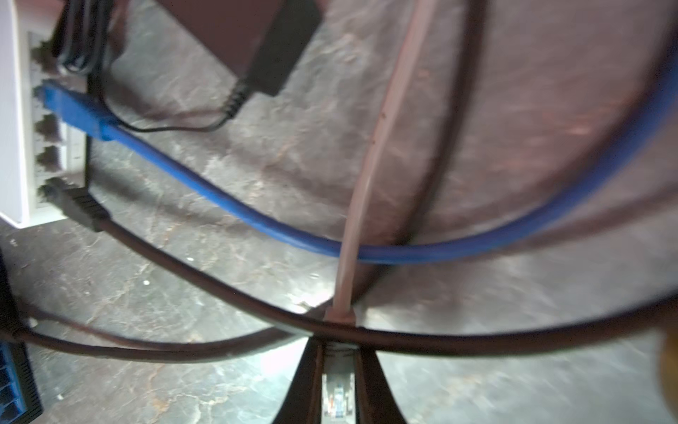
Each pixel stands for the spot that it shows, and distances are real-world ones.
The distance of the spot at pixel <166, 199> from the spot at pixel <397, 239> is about 12.0 centimetres.
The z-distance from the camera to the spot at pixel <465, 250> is 9.3 centimetres.
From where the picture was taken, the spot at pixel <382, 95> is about 9.2 centimetres away.
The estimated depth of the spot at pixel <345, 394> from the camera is 8.5 centimetres.
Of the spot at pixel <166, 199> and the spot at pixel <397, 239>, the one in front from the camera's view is the spot at pixel <397, 239>.
